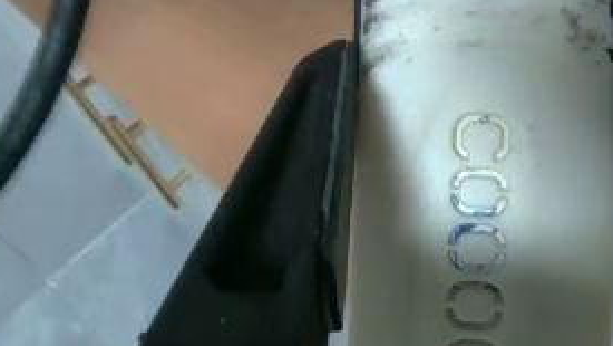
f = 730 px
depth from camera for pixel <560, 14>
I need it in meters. ~0.123 meters.
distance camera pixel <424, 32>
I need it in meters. ~0.127 meters.
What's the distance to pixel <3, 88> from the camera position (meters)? ~1.134 meters.
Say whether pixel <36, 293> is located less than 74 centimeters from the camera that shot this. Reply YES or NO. NO.
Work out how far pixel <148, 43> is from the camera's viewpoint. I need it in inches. ~24.1 inches.
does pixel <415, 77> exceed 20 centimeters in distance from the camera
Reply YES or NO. NO.
